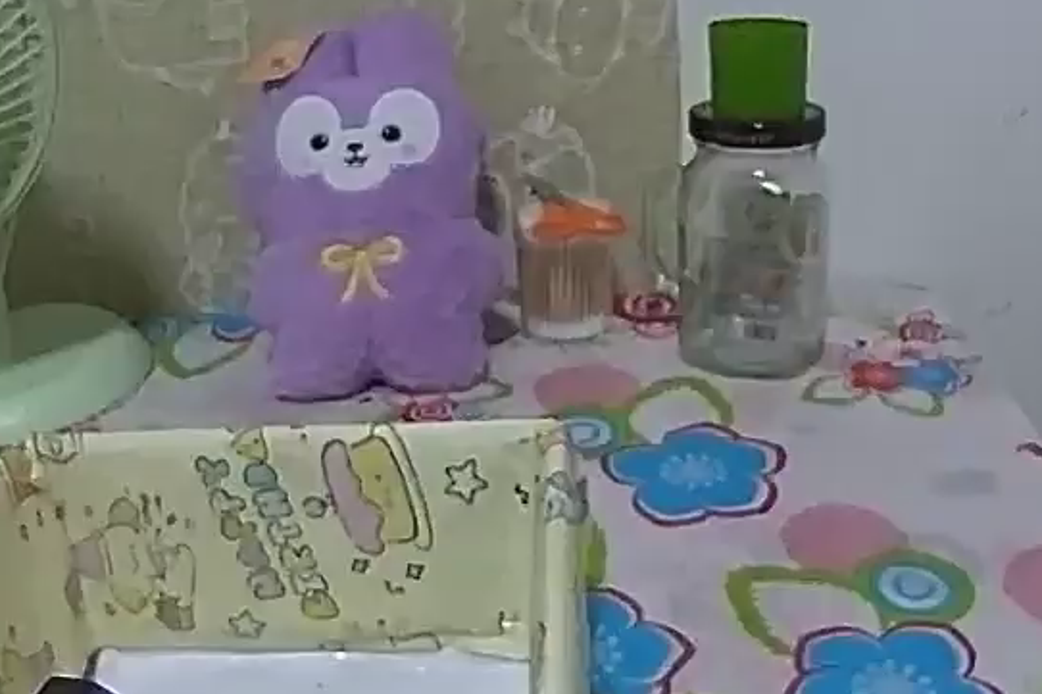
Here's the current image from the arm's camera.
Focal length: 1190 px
Q: Is the purple plush bunny less than 79 mm wide from edge to edge? Answer in JSON.
A: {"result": false}
Q: To get to the purple plush bunny in this view, which way must the green lid slide, left or right? Answer in JSON.
A: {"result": "left"}
Q: is the green lid down or up from the purple plush bunny in the photo? one word answer
Answer in JSON.
A: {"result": "up"}
